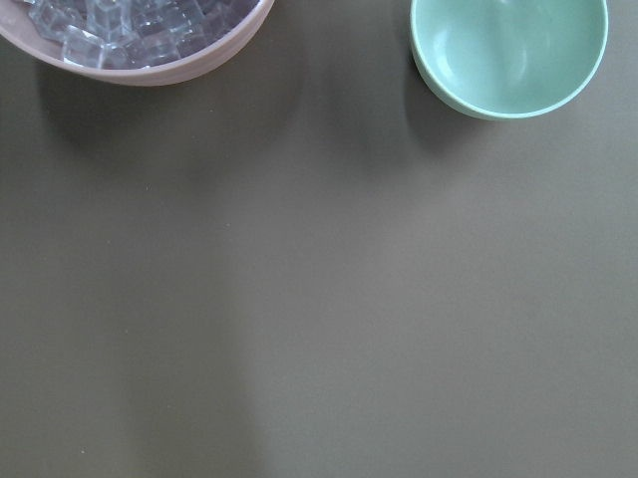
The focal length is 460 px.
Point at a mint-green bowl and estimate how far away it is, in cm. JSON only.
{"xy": [508, 60], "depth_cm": 35.6}
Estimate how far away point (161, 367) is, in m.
0.348
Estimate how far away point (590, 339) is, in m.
0.364
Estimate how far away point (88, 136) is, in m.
0.348
